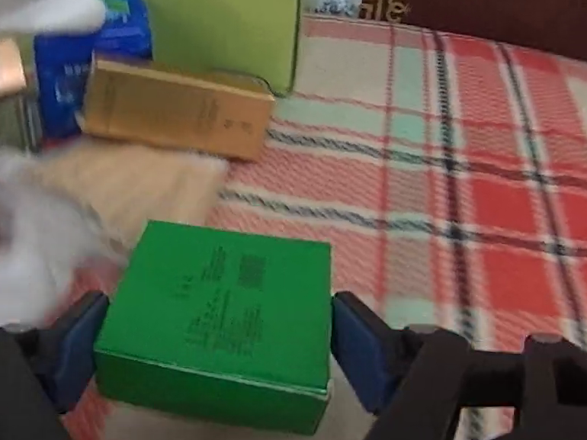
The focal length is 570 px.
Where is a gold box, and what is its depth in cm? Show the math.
Position in the image: (176, 116)
Opposite edges: (86, 93), (270, 123)
Span in pixels = √((270 - 86)² + (123 - 93)²) = 186 px
Physical span ≈ 8.1 cm
Distance = focal length · physical span / span in pixels = 570 · 8.1 / 186 = 24.8 cm
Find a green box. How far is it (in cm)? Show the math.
Position in the image: (222, 318)
Opposite edges: (107, 310), (329, 340)
Span in pixels = √((329 - 107)² + (340 - 310)²) = 224 px
Physical span ≈ 5.1 cm
Distance = focal length · physical span / span in pixels = 570 · 5.1 / 224 = 13.0 cm
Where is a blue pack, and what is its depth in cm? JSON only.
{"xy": [92, 59], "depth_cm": 23.9}
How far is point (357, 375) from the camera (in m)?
0.106
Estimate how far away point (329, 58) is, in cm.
34.5
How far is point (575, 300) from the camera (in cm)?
19.2
